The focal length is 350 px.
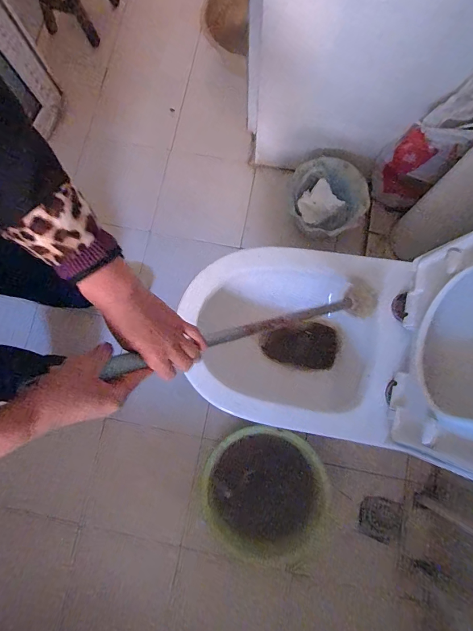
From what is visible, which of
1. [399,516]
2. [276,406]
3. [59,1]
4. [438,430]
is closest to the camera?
[438,430]

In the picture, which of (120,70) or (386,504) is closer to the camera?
(386,504)

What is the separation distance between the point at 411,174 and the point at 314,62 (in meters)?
0.379

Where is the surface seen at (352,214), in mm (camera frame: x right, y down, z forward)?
(325, -284, 981)

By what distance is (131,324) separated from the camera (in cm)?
39.2

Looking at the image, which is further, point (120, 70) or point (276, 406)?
point (120, 70)

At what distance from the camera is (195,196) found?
1.186 meters

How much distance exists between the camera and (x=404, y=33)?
725 mm

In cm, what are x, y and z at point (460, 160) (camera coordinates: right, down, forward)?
(51.4, -35.7, 80.6)

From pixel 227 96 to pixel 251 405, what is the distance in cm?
106.3

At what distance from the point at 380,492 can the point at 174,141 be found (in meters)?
1.292

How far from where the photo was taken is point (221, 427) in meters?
1.017

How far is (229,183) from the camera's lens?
46.06 inches

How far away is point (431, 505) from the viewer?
0.921 meters

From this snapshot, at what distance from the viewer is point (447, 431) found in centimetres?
46.1

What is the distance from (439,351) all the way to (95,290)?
467 millimetres

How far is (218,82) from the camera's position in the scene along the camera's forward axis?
47.00 inches

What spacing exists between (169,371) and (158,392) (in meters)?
0.686

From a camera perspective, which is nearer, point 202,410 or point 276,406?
point 276,406

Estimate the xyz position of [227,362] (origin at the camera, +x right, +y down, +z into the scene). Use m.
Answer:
(-0.021, 0.109, 0.803)

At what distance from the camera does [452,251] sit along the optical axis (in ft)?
1.758

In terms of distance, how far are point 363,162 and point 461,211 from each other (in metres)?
0.300

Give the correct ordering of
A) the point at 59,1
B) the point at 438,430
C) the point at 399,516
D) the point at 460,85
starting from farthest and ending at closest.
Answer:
the point at 59,1, the point at 399,516, the point at 460,85, the point at 438,430
